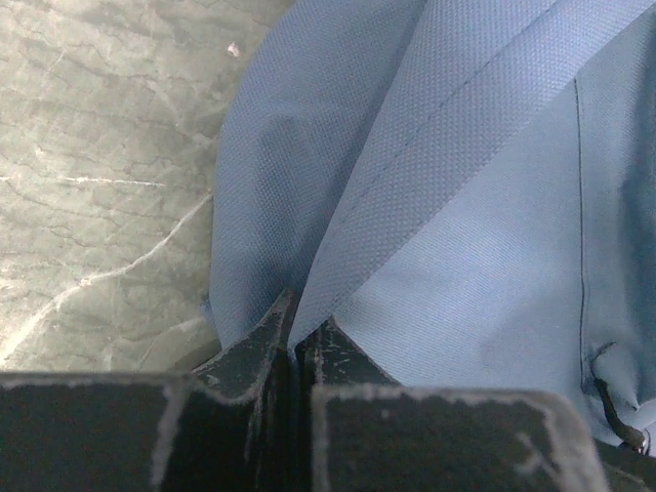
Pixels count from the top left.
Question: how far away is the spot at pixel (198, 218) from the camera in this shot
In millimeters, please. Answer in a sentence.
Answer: Along the camera's viewing axis, the spot at pixel (198, 218) is 158 mm out.

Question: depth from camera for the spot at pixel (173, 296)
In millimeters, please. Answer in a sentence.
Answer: The camera is separated from the spot at pixel (173, 296) by 159 mm.

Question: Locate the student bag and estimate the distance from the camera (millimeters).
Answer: (505, 204), 214 mm

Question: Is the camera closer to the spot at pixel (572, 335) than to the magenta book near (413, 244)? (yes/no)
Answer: I don't see a magenta book.

